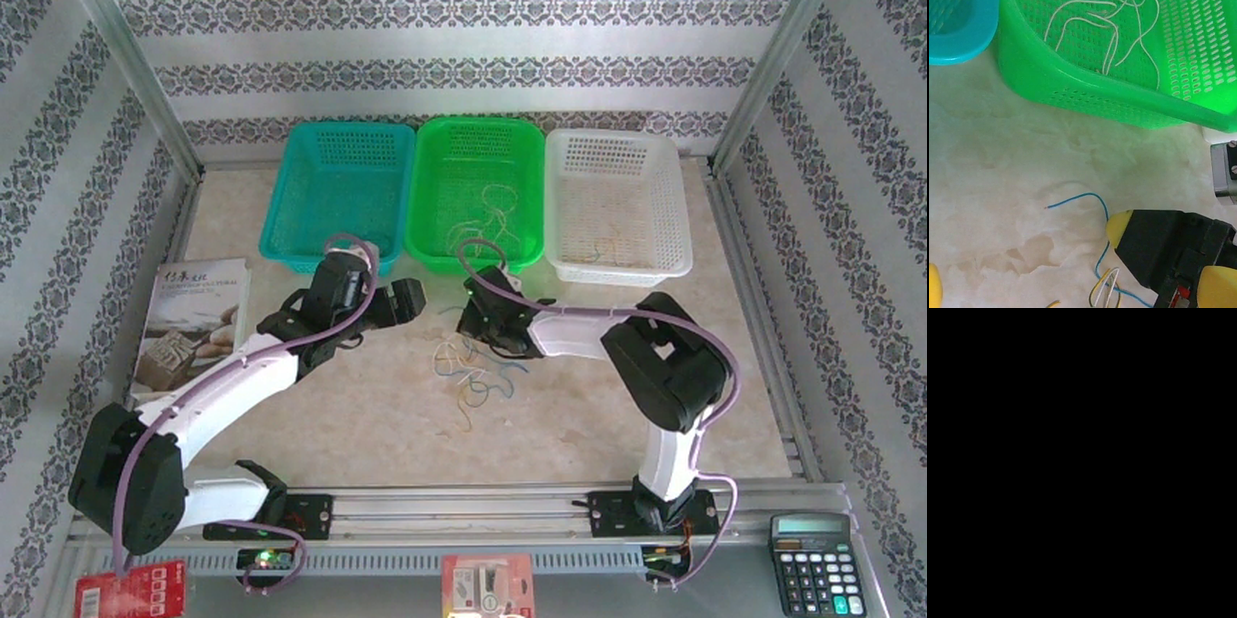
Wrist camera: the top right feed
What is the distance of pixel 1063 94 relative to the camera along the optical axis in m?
0.240

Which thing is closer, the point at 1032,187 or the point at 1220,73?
the point at 1032,187

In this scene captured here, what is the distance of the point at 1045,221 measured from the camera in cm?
24.9

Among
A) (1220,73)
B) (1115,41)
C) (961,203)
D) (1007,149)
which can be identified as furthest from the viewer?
(1115,41)

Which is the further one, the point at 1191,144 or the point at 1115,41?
the point at 1191,144

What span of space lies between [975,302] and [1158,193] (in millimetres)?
208

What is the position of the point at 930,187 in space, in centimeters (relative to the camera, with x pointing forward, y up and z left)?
(20.9, -2.4, 10.7)

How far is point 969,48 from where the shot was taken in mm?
140

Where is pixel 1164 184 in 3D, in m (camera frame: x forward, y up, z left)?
(0.337, -0.033, -0.088)

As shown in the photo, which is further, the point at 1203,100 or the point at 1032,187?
the point at 1203,100

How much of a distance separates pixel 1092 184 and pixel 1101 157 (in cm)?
3.0

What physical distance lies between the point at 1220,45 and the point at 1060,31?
0.168 meters

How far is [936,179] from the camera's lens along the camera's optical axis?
213 millimetres

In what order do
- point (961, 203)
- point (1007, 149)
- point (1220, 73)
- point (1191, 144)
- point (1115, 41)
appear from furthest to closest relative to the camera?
point (1191, 144) > point (1115, 41) > point (1220, 73) > point (1007, 149) > point (961, 203)

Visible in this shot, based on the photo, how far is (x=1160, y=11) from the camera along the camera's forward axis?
40.0 cm

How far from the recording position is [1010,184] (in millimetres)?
242

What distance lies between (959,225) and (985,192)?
0.031 m

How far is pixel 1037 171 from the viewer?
0.848ft

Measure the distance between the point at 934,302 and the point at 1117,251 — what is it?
163 mm

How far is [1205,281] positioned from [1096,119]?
0.233 metres

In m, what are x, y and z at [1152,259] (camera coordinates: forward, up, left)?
(0.214, -0.074, -0.049)

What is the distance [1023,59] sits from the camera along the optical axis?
0.687ft

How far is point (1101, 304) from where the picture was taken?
25.4 centimetres
